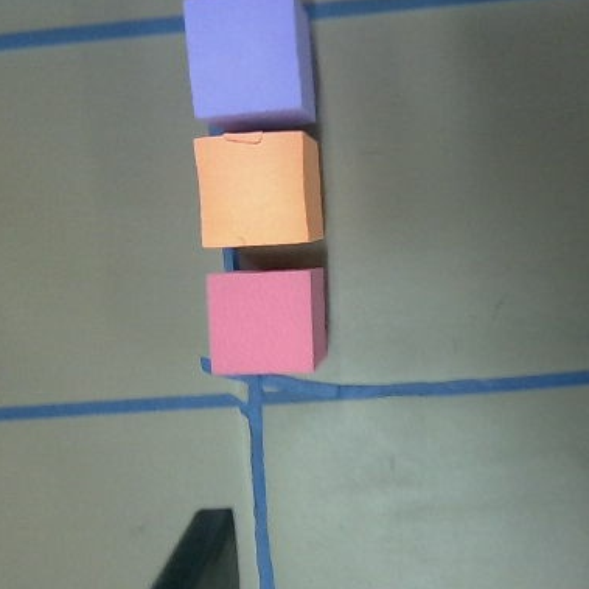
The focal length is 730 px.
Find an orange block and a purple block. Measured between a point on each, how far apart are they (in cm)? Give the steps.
Orange block: pixel (260, 177), depth ~ 38.9 cm
Purple block: pixel (246, 38), depth ~ 37.2 cm
Offset across the image ~ 6.8 cm
Depth offset = 38.9 - 37.2 = 1.7 cm
Distance = sqrt(offset across the image**2 + depth offset**2) = sqrt(6.8**2 + 1.7**2) = 7.0 cm
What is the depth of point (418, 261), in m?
0.46
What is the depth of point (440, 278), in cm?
45.9
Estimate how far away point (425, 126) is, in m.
0.44
